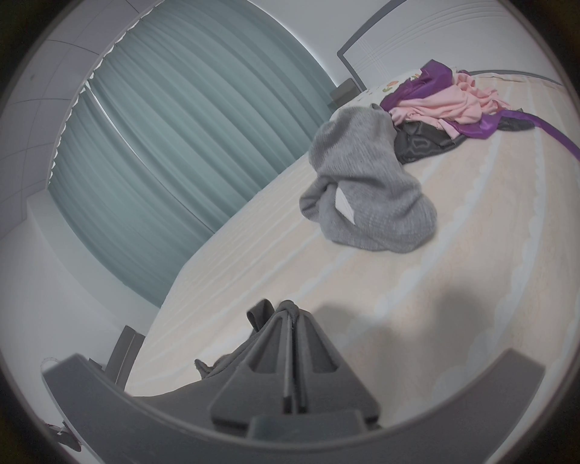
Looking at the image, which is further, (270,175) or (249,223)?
(270,175)

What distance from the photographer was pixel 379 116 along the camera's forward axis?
0.520ft

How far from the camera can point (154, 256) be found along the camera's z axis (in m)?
1.382

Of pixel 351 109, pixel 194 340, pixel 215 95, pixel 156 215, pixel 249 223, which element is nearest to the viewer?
pixel 351 109

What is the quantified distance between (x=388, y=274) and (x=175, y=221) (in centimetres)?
165.3

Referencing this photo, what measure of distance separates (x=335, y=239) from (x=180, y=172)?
4.738ft

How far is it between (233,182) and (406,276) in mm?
1353

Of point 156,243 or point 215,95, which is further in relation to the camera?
point 156,243

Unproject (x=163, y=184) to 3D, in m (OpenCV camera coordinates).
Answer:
(-1.107, -0.421, 1.110)

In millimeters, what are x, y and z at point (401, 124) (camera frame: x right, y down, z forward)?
(203, -195, 211)

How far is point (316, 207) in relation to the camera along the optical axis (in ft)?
0.899

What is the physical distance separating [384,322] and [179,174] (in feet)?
5.046

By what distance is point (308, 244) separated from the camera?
0.236 m

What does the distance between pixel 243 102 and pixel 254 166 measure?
1.765 feet

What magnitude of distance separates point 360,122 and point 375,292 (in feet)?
0.598

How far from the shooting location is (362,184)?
0.462 feet

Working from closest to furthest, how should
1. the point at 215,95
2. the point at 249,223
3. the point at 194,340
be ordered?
1. the point at 194,340
2. the point at 249,223
3. the point at 215,95

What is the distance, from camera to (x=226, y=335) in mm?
201

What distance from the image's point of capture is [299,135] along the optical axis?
1191 millimetres

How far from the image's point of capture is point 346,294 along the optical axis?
5.48 inches

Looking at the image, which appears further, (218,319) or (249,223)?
(249,223)

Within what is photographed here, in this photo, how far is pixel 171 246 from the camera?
1.377 metres

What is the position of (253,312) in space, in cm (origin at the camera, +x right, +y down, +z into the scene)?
(-3.3, 7.4, 13.2)
